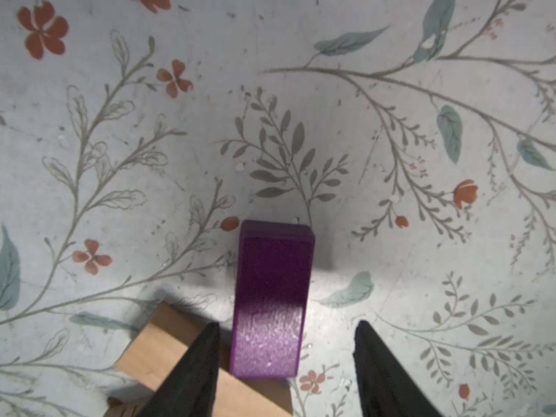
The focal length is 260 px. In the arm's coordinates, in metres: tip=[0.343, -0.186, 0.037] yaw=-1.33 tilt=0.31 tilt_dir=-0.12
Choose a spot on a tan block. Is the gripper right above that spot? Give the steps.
Tan block: at (164, 342)
Spot straight below the gripper: (284, 326)
Error right in the image: about -0.047 m
Error up in the image: about -0.005 m
Image right, in the arm's axes = (cos(yaw), sin(yaw)) = (cos(-1.33), sin(-1.33)) = (0.238, -0.971)
Image up, in the arm's axes = (-sin(yaw), cos(yaw)) = (0.971, 0.238)
Move = error right * image right + error up * image up = -0.047 * (0.238, -0.971) + (-0.005) * (0.971, 0.238) = (-0.016, 0.044) m
New position = tip + move = (0.343, -0.186) + (-0.016, 0.044) = (0.327, -0.142) m
Distance to move = sqrt((-0.016)^2 + 0.044^2) = 0.047 m
Lined up (within 0.02 m)? 0.047 >= 0.02, so no
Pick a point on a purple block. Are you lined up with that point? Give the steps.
Purple block: at (270, 298)
Spot straight below the gripper: (284, 326)
Error right in the image: about -0.005 m
Error up in the image: about 0.012 m
Image right, in the arm's axes = (cos(yaw), sin(yaw)) = (cos(-1.33), sin(-1.33)) = (0.238, -0.971)
Image up, in the arm's axes = (-sin(yaw), cos(yaw)) = (0.971, 0.238)
Move = error right * image right + error up * image up = -0.005 * (0.238, -0.971) + 0.012 * (0.971, 0.238) = (0.010, 0.008) m
New position = tip + move = (0.343, -0.186) + (0.010, 0.008) = (0.353, -0.178) m
Distance to move = sqrt(0.010^2 + 0.008^2) = 0.013 m
Lined up (within 0.02 m)? 0.013 < 0.02, so yes
